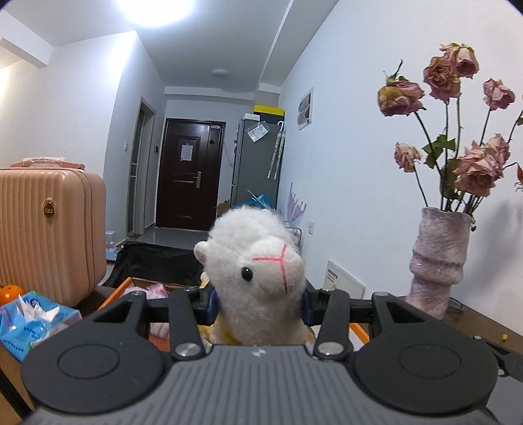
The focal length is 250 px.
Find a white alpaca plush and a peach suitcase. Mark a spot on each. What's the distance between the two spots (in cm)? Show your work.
White alpaca plush: at (253, 264), depth ≈ 10.2 cm
Peach suitcase: at (51, 210), depth ≈ 26.7 cm
Difference across the image ≈ 31.1 cm
Depth difference = 26.7 - 10.2 = 16.5 cm
Distance = √(difference across the image² + depth difference²) = √(31.1² + 16.5²) = 35.2 cm
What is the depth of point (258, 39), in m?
2.319
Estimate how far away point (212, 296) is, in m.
0.108
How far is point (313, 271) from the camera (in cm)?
167.9
